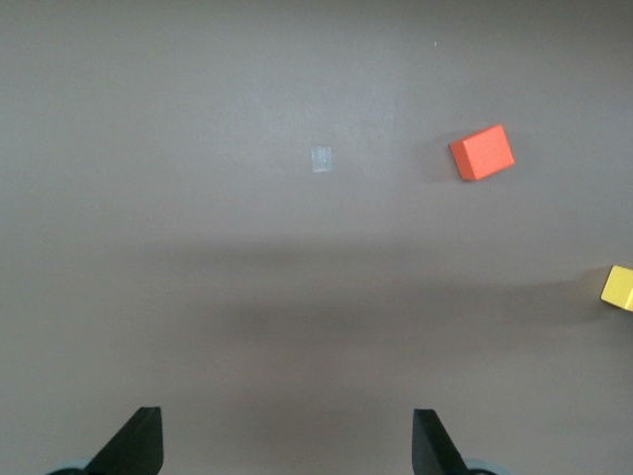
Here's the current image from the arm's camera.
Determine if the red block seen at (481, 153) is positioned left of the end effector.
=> No
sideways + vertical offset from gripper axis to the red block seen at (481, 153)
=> Right: 8.0 inches, up: 6.1 inches
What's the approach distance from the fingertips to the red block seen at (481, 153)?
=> 13.6 inches
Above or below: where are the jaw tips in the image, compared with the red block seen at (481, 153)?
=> Below
